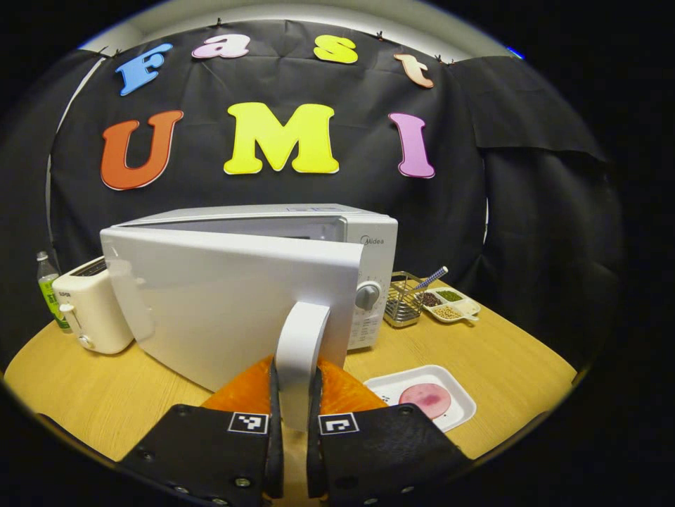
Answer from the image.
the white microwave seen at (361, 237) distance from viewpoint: 27 cm.
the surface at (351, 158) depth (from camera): 65 cm.
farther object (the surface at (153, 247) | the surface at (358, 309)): The surface at (358, 309).
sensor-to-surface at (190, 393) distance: 20 cm.
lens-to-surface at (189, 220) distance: 22 cm.
